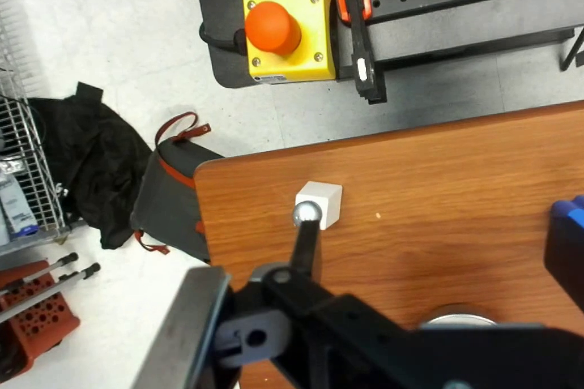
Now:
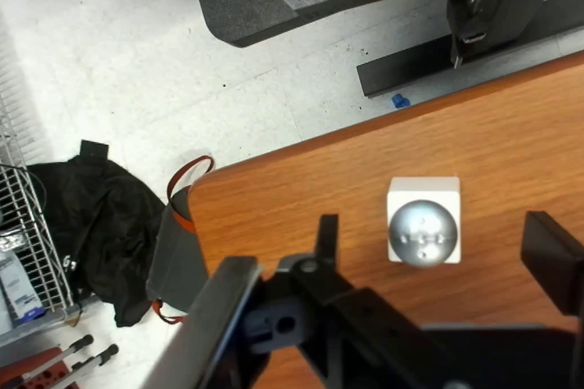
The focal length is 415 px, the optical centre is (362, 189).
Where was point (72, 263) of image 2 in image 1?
[64, 190]
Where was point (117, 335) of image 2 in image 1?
[100, 255]
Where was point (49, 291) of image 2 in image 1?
[44, 212]
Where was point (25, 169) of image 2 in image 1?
[27, 103]
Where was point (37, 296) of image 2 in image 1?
[32, 216]
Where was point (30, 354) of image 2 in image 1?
[20, 264]
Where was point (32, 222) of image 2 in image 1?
[32, 151]
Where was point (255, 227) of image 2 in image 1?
[231, 198]
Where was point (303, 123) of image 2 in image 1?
[279, 95]
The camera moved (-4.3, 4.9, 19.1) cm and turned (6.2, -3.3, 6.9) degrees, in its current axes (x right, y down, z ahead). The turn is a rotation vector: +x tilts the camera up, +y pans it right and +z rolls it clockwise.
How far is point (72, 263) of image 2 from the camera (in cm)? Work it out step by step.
Same point in image 1: (64, 190)
Lens distortion: small
With the camera's turn undone = (64, 190) rotated by (-6.2, 3.3, -6.9) degrees = (101, 268)
Parallax in x = 101 - 72 = 29 px
Pixels from centre = 101 - 362 = -261 px
Depth = (focal length × move right - pixels from centre × move ahead) / parallax = (415 × (-4.3) - (-261) × 19.1) / 29 = (-1784.5 - (-4985.1)) / 29 = 3200.6 / 29 = 110.4 cm
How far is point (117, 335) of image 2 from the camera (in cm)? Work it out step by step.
Same point in image 1: (100, 255)
Lens distortion: small
With the camera's turn undone = (100, 255) rotated by (-6.2, 3.3, -6.9) degrees = (138, 329)
Parallax in x = 138 - 117 = 21 px
Pixels from centre = 138 - 362 = -224 px
Depth = (focal length × move right - pixels from centre × move ahead) / parallax = (415 × (-4.3) - (-224) × 19.1) / 21 = (-1784.5 - (-4278.4)) / 21 = 2493.9 / 21 = 118.8 cm
